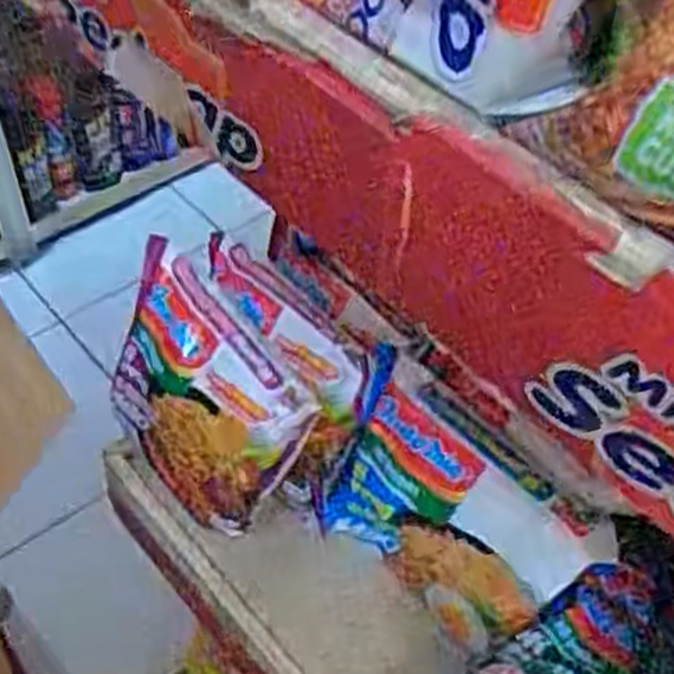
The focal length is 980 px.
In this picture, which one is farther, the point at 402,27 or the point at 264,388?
the point at 264,388

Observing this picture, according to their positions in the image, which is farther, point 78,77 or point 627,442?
point 78,77

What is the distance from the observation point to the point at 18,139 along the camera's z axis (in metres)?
1.466

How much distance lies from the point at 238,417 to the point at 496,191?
0.346m

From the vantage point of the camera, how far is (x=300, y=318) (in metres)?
0.591

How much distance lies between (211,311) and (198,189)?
97.0 cm

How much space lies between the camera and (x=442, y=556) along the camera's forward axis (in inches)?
21.64

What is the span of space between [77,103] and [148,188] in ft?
0.551

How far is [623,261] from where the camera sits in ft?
0.689

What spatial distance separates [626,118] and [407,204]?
61 millimetres

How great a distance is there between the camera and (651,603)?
512 mm

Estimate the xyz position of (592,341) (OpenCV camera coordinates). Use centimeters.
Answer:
(5.6, 0.1, 22.6)

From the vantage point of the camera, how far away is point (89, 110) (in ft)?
4.729

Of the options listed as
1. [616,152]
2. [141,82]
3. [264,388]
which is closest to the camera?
[616,152]

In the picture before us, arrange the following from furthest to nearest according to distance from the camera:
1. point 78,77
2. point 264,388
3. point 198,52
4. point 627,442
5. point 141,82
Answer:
1. point 78,77
2. point 264,388
3. point 141,82
4. point 198,52
5. point 627,442

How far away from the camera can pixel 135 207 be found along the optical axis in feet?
5.008

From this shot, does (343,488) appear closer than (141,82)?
No

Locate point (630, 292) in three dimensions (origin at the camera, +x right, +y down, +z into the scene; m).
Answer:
(0.059, -0.009, 0.211)

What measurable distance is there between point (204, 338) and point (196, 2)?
323 millimetres

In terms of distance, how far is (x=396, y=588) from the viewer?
57.2 cm

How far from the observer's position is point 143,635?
1.196 meters

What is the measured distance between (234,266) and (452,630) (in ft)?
0.853

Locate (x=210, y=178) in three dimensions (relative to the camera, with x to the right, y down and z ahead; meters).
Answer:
(-0.199, -0.245, 1.518)
